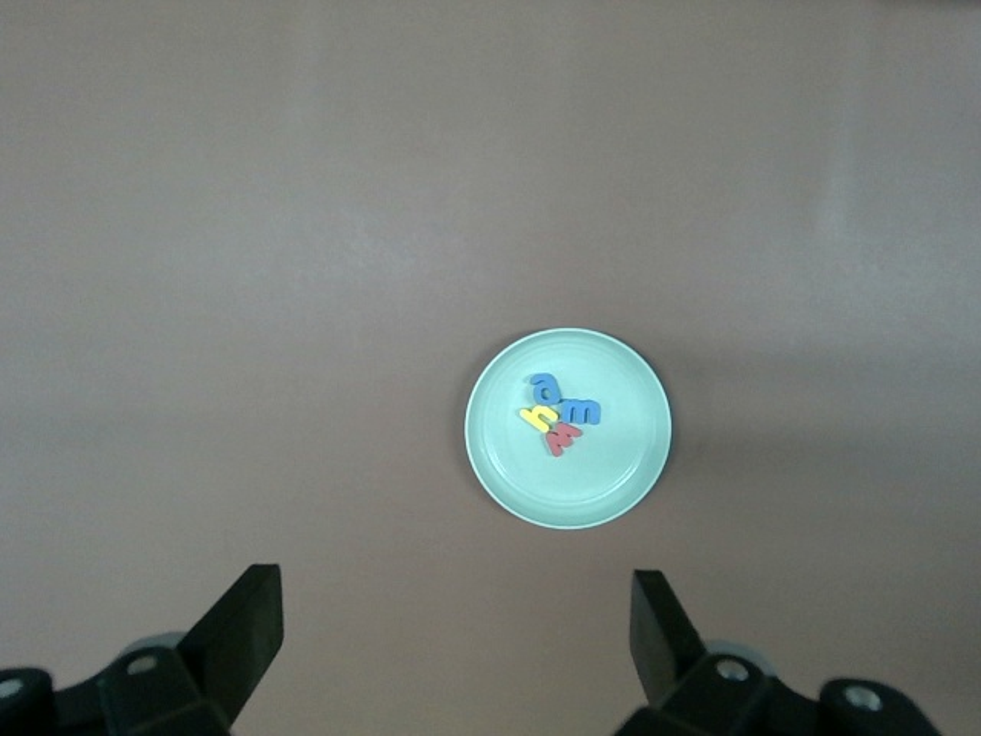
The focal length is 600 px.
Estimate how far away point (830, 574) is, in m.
0.607
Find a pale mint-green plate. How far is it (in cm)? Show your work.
Location: (601, 476)
Edge pixels: (465, 428), (670, 428)
Span in the image = 670 - 465 = 205 px
Actual span ≈ 20.1 cm
Depth = focal length × actual span / span in the image = 600 × 20.1 / 205 = 58.8 cm
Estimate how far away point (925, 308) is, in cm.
57.3
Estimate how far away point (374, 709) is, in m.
0.654
